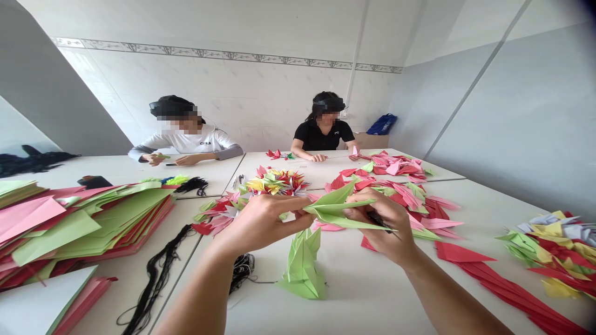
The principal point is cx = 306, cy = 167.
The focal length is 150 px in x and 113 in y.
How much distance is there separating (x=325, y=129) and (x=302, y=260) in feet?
3.681

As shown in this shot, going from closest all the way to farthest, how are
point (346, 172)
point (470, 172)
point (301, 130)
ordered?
point (346, 172) → point (301, 130) → point (470, 172)

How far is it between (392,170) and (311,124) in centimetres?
74.0

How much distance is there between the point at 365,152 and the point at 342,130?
1.089 feet

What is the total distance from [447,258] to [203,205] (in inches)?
29.92

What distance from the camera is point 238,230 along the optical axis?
17.2cm

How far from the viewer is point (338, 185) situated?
0.639 metres

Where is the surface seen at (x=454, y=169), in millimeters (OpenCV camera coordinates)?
(1522, 25, 1521)

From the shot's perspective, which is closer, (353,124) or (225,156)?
(225,156)

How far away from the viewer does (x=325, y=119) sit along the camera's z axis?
44.41 inches

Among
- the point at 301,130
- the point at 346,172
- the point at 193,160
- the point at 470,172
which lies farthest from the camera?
the point at 470,172

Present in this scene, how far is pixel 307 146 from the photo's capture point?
127.9 cm

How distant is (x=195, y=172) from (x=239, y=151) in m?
0.341

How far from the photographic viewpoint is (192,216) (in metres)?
0.486

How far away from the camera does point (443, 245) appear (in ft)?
1.339

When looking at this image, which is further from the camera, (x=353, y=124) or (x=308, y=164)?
(x=353, y=124)

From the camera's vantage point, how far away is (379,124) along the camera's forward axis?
82.70 inches

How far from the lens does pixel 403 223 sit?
169 mm

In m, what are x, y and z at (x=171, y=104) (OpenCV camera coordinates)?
(-0.800, -0.499, 0.867)

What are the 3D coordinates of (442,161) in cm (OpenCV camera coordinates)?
(142.4, -8.7, 155.0)

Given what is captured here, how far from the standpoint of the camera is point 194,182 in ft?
2.130

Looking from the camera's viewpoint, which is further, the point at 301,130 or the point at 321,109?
the point at 301,130

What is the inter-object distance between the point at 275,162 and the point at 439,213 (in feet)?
2.724
